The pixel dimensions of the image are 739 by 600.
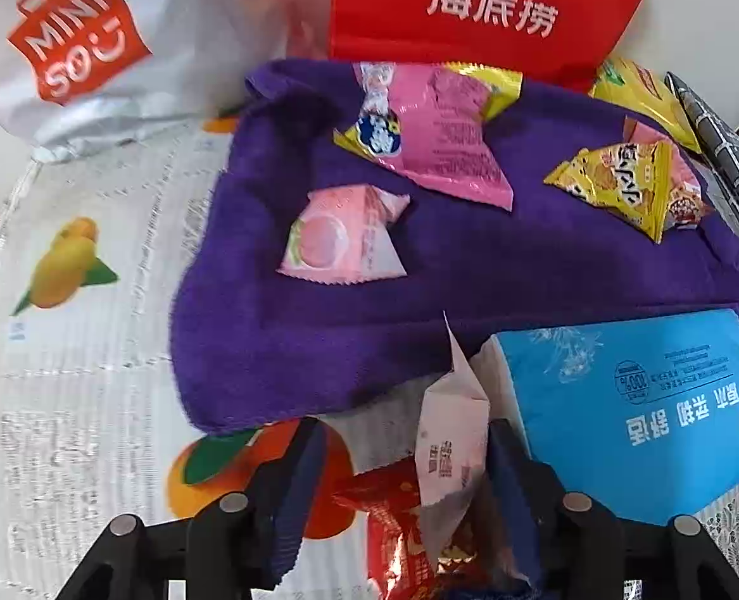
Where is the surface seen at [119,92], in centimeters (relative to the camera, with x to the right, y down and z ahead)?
(-17.1, -14.2, 19.5)

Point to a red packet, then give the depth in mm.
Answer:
[401, 548], 115 mm

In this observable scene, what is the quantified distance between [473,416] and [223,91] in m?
0.26

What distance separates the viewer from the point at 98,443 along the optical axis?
0.14 metres

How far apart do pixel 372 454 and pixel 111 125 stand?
28.2 centimetres

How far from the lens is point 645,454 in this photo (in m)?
0.10

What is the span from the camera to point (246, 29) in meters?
0.20

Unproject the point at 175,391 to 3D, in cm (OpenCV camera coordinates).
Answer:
(-8.9, 4.0, 15.8)

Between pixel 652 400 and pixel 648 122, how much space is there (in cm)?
29.4

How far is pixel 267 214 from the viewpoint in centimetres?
16.3

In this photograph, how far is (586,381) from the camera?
11.1 centimetres

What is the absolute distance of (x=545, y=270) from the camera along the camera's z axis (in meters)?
0.20

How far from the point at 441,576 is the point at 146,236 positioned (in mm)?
223

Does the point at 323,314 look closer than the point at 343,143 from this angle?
Yes

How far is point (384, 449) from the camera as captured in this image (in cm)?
15.4

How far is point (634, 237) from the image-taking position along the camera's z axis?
0.715ft

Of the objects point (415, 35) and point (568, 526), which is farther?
point (415, 35)

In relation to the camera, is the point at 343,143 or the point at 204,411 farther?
the point at 343,143

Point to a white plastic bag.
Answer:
[75, 48]
